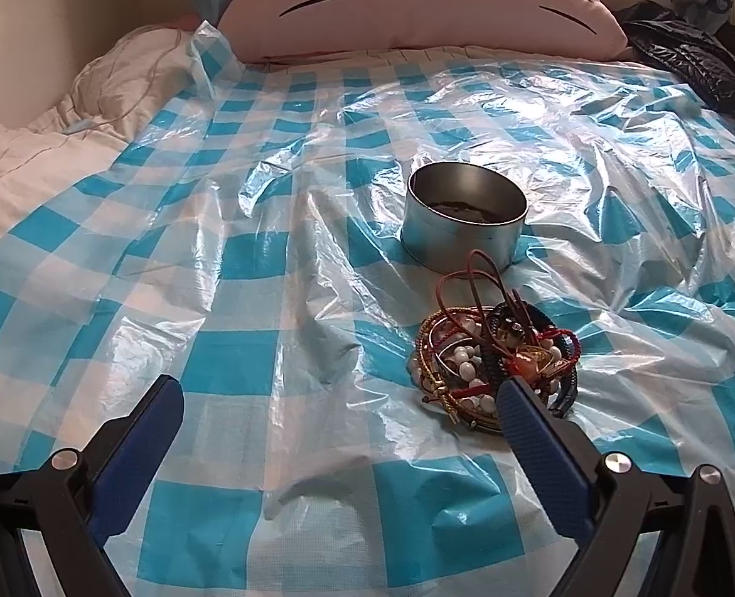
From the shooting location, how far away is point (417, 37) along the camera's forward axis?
77.9cm

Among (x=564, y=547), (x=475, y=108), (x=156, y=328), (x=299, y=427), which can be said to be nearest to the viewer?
(x=564, y=547)

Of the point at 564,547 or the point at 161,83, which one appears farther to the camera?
the point at 161,83

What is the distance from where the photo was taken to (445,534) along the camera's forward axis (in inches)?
5.34

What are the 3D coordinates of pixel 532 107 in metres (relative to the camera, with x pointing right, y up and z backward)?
(0.273, 0.300, -0.528)

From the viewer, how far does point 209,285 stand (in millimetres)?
278

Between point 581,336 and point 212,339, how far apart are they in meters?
0.244

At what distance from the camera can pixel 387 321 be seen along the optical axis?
256mm

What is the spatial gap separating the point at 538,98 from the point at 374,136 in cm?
31.5

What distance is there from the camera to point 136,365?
0.655 ft

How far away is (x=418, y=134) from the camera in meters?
0.473

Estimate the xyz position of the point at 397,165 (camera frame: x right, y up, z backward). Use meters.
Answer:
(0.033, 0.140, -0.394)

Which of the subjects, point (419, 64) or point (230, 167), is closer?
point (230, 167)

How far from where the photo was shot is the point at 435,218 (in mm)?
265

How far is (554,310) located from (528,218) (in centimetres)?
12.1

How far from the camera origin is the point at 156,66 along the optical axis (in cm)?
57.4

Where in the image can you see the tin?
[466,214]

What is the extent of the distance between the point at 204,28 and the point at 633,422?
0.858m
